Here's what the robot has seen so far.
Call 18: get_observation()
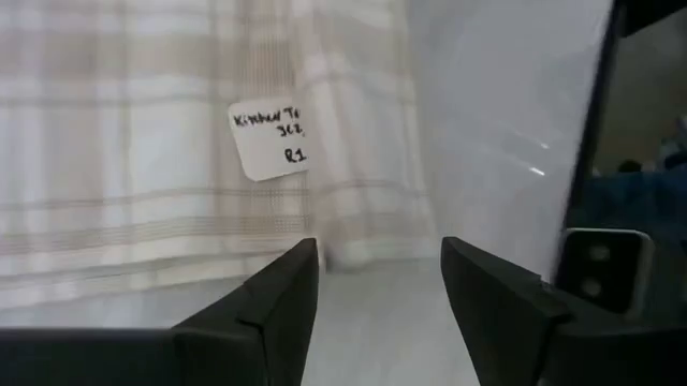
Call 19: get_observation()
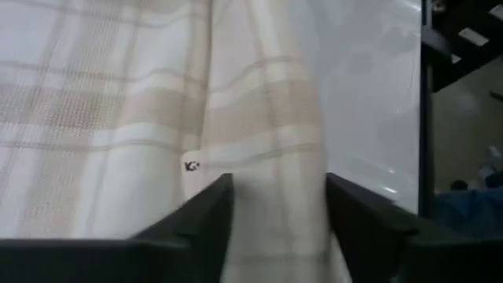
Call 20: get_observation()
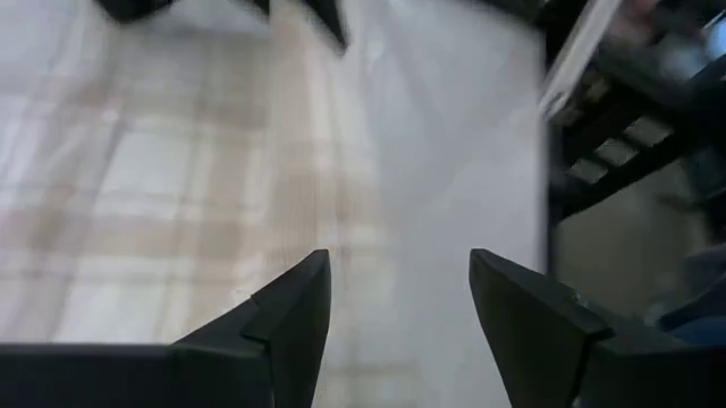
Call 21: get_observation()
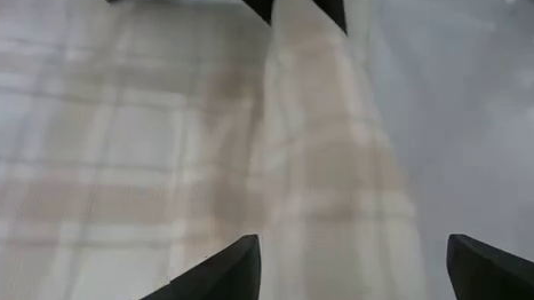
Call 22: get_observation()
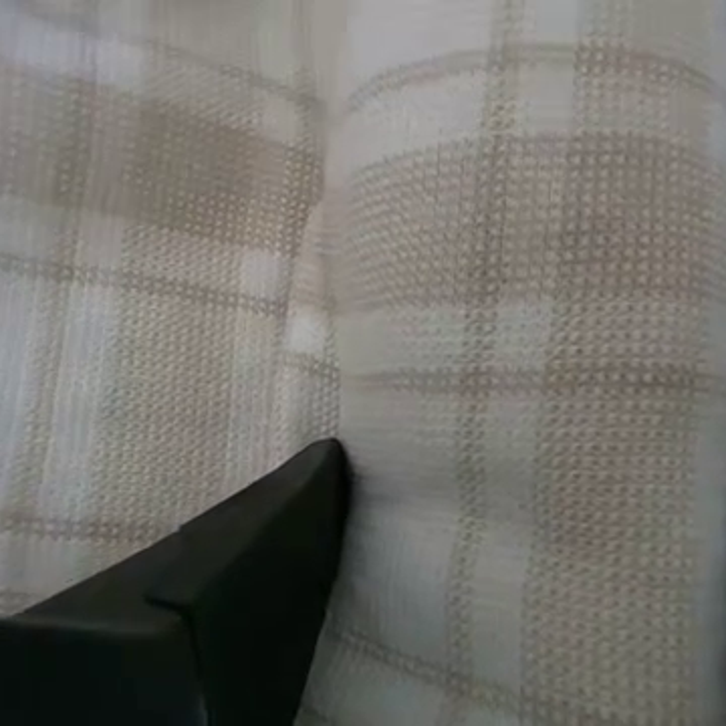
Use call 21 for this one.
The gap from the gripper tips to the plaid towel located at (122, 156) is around one hundred thirty-eight millimetres.
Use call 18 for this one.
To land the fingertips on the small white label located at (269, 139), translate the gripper forty-five millimetres to the left, twenty-six millimetres up and fifty-nine millimetres forward.
